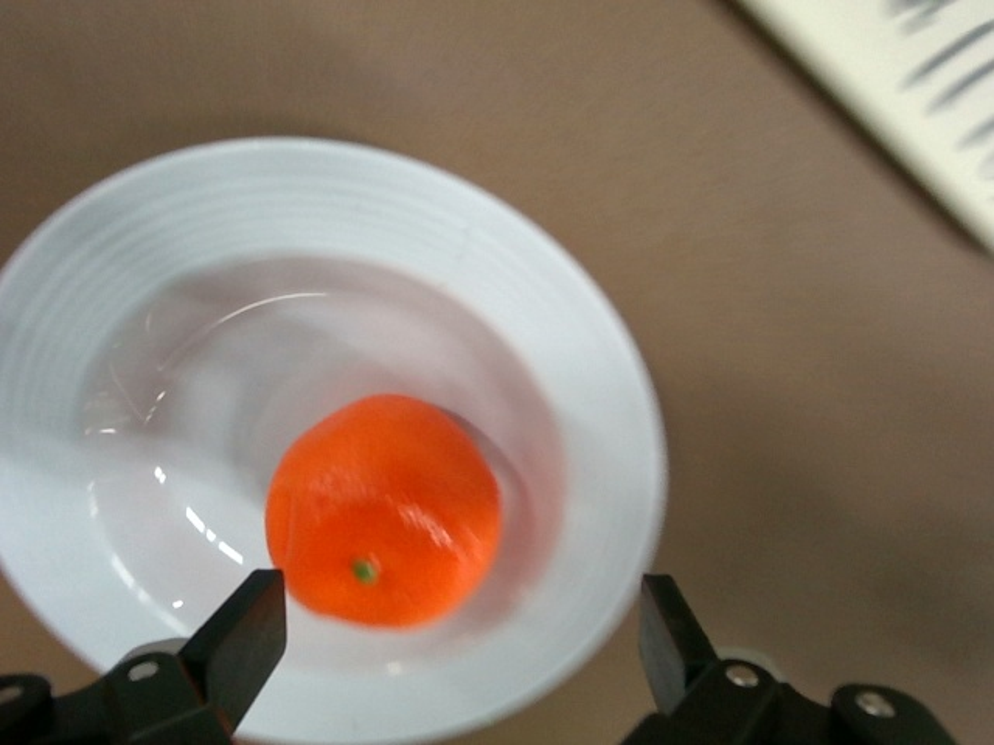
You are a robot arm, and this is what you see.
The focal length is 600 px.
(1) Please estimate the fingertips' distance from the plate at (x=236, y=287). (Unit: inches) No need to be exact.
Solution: ~5 inches.
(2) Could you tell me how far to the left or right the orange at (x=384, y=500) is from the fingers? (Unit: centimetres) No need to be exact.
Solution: Left by 2 centimetres.
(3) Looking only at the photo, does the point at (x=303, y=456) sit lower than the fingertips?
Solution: No.
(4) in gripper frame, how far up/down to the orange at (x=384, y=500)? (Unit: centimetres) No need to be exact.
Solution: Up by 3 centimetres.
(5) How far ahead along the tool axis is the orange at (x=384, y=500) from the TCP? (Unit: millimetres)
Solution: ~6 millimetres.
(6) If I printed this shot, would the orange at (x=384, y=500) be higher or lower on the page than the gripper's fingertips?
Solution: Higher.
